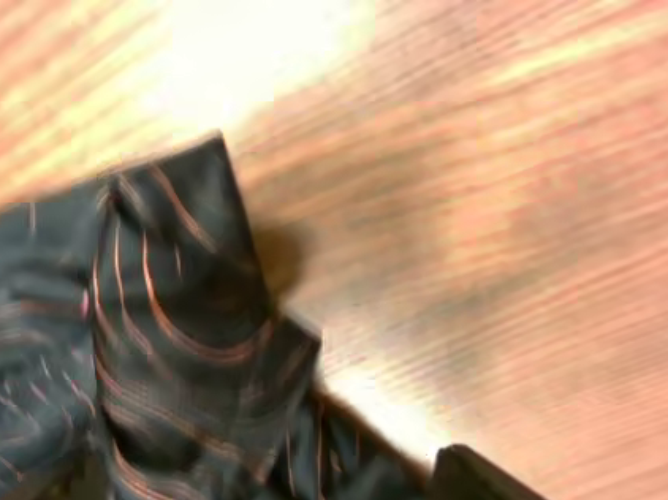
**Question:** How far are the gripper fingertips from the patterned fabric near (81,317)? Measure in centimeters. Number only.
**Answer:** 13

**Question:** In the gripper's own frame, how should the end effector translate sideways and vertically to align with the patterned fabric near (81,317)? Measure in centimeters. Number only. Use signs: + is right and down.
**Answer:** [-7, 2]

